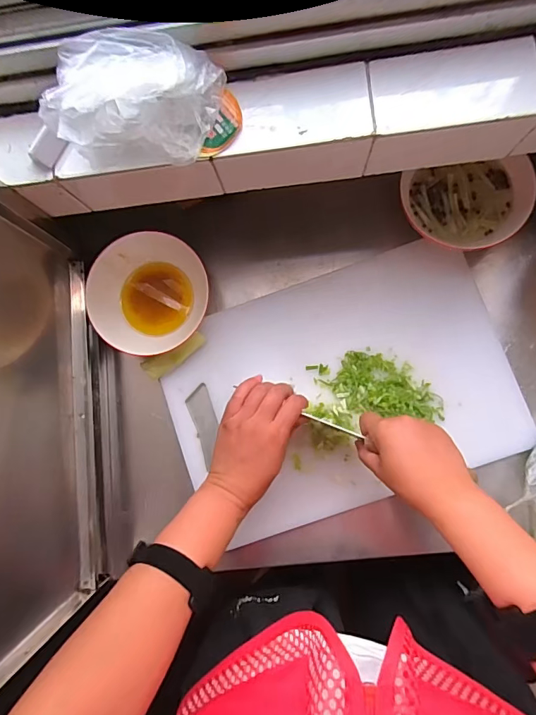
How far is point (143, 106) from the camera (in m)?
0.33
